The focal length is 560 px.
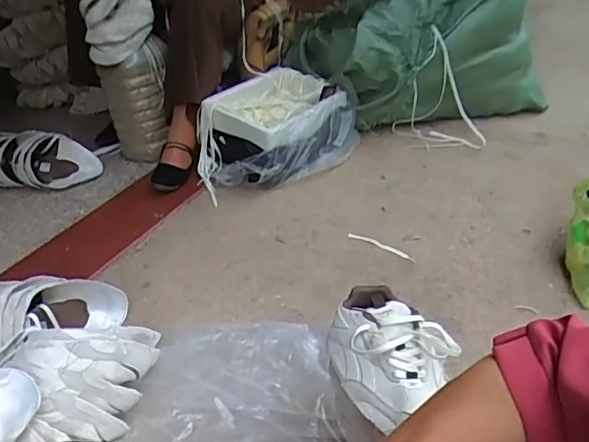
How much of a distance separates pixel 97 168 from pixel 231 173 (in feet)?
1.325

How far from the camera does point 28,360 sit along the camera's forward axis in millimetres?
789

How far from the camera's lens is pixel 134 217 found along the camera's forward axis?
1.267 m

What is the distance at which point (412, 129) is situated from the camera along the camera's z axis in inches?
64.55

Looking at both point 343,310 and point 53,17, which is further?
point 53,17

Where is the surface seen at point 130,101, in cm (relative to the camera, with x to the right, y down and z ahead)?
(-43.4, -31.7, 145.0)

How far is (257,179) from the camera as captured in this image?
136.0cm

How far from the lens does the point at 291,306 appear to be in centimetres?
110.2

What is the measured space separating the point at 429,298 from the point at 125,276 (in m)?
0.618

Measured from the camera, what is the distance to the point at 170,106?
142.1 cm

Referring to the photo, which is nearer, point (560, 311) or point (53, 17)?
point (560, 311)

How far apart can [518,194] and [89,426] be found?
1.094 metres

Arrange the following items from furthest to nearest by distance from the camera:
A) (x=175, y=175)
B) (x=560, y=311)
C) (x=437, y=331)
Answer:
(x=175, y=175) > (x=560, y=311) > (x=437, y=331)

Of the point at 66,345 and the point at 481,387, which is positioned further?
the point at 66,345

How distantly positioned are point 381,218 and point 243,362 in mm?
548

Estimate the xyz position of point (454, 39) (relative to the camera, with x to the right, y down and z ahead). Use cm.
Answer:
(42.8, -48.9, 152.5)

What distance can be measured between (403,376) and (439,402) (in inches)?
13.24

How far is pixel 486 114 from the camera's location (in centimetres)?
171.4

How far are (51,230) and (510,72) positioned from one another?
1344mm

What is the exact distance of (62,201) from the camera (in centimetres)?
140.3

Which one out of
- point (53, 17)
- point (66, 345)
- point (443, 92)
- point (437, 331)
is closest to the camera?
point (437, 331)

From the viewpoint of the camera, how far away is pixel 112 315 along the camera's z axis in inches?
40.15

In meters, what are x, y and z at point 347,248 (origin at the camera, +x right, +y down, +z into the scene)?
(0.116, 0.060, 1.242)
